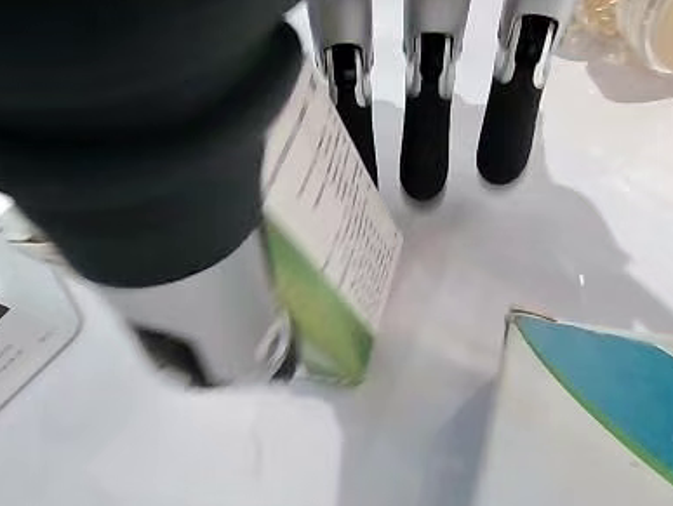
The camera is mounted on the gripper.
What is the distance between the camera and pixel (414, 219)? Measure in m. From where the picture was taken, pixel (414, 219) is about 0.142 meters away.
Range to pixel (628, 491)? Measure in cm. Looking through the camera, pixel (628, 491) is about 7.3 centimeters away.
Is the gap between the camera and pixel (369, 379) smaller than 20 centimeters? Yes
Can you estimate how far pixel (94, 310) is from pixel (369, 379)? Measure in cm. Between pixel (369, 379) and pixel (94, 310), the distance is 8.6 centimeters.
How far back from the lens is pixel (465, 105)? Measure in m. From where the picture was taken, pixel (465, 105) is about 0.159 meters away.
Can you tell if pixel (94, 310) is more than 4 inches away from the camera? Yes
